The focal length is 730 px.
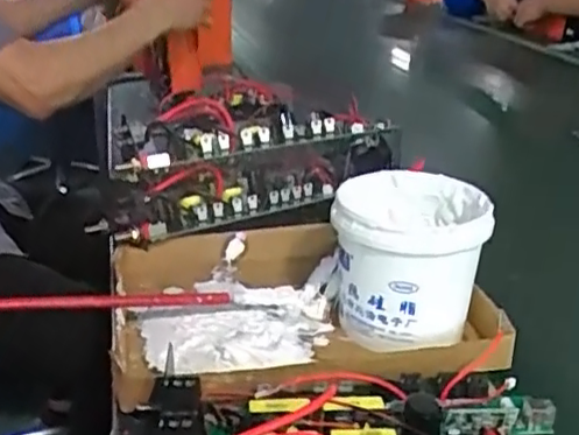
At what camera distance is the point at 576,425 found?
5.104ft

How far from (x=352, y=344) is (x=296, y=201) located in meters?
0.218

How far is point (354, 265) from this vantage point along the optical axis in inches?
23.07

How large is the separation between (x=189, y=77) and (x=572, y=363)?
96.2cm

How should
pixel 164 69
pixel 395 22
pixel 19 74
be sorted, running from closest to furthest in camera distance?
1. pixel 19 74
2. pixel 164 69
3. pixel 395 22

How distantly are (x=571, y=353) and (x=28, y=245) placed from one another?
3.524 ft

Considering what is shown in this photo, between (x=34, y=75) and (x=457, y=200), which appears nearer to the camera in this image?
(x=457, y=200)

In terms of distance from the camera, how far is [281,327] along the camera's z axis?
2.074 ft

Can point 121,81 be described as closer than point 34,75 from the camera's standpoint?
No

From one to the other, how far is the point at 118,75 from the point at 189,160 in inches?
27.65

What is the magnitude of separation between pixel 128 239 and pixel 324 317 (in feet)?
0.674

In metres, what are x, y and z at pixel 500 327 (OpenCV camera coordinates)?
(0.168, 0.088, 0.587)

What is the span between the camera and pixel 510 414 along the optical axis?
0.500m

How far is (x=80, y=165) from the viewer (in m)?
2.623

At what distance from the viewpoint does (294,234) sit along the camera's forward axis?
0.744 metres

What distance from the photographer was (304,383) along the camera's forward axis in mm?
502

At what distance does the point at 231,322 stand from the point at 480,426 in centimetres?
22.9

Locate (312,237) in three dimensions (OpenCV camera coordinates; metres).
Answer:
(0.024, 0.020, 0.739)

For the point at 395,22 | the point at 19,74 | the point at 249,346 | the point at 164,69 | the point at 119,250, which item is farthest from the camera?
the point at 395,22

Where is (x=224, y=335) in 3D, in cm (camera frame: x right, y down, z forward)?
(-5.5, 10.0, 61.5)

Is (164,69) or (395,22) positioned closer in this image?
(164,69)

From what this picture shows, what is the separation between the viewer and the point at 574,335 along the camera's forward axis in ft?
4.915

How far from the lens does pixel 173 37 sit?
1.154m
